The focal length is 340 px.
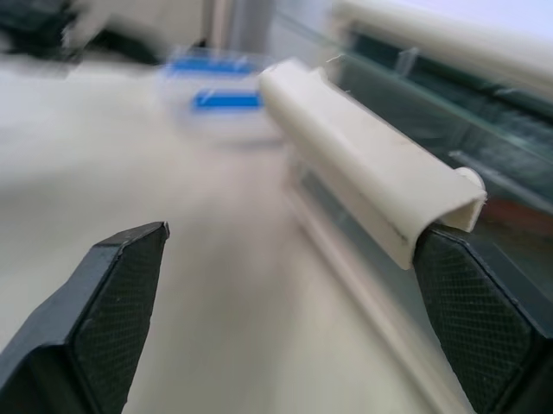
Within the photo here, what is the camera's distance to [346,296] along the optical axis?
271 mm

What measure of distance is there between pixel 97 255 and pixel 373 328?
223 millimetres

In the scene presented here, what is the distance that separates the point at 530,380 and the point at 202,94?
0.37 meters

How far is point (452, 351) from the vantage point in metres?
0.08

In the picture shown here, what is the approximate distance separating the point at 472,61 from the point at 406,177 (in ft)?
0.32

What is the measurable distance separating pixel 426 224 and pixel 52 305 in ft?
0.27

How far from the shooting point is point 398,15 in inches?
7.09

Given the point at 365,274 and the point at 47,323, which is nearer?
the point at 47,323

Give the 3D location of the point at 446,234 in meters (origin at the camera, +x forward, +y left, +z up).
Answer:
(0.080, -0.041, -0.006)

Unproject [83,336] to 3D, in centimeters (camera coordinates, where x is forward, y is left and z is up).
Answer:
(5.8, 3.2, -2.2)

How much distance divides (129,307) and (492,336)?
2.92 inches

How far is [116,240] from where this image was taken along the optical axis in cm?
7.8

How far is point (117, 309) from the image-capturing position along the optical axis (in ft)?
0.23

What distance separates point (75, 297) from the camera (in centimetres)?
6.2

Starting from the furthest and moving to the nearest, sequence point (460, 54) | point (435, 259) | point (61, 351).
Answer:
point (460, 54) → point (435, 259) → point (61, 351)

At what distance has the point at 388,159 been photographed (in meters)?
0.10

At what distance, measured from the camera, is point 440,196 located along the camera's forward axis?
9.0cm

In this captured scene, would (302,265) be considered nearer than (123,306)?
No

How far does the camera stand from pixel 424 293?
87 millimetres

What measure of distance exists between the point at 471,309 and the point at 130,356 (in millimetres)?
73

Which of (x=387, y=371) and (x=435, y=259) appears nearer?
(x=435, y=259)

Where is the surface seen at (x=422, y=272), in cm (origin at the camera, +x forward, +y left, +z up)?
(8.7, -3.9, -1.7)

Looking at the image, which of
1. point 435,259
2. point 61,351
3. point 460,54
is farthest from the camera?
point 460,54
